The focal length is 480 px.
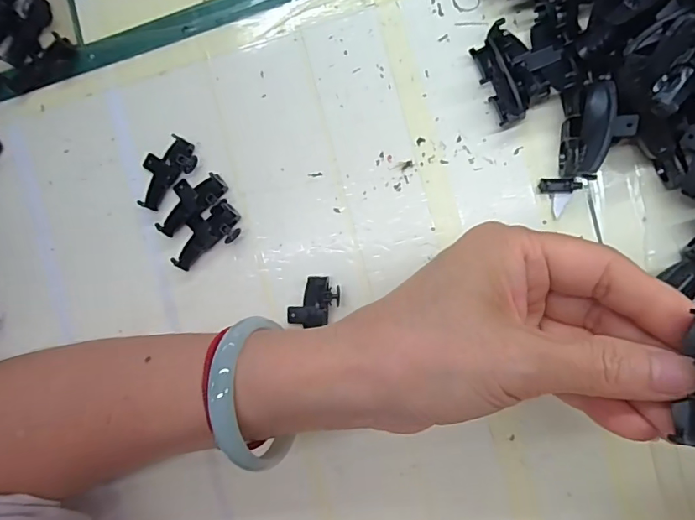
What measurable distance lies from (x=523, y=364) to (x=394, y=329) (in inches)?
1.63

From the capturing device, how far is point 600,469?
226mm

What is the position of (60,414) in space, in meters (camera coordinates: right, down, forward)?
(-0.114, 0.061, 0.191)

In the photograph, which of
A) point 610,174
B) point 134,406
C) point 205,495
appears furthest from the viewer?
point 205,495

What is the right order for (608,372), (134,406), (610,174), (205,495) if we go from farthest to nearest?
1. (205,495)
2. (610,174)
3. (134,406)
4. (608,372)

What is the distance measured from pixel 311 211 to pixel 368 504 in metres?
0.150

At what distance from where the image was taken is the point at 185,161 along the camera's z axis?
25.1cm

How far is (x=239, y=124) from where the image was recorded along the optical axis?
256mm

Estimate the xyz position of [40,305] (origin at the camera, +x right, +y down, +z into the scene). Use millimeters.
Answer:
(-175, 26, 275)

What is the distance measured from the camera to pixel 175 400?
0.648 ft

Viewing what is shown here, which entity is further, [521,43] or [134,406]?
[521,43]

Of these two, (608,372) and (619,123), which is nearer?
(608,372)

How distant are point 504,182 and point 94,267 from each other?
0.735 feet

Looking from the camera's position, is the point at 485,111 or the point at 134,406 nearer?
the point at 134,406

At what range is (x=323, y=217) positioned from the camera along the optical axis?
24.8 centimetres

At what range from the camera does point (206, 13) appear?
26.0 cm

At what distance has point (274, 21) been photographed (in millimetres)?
252

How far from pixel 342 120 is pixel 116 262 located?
14.7cm

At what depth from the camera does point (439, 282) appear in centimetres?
16.7

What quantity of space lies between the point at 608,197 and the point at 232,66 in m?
0.200

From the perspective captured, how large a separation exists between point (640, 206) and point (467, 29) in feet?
0.387

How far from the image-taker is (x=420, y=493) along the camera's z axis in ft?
0.784

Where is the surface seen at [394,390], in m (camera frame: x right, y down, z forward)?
(0.015, 0.042, 0.157)
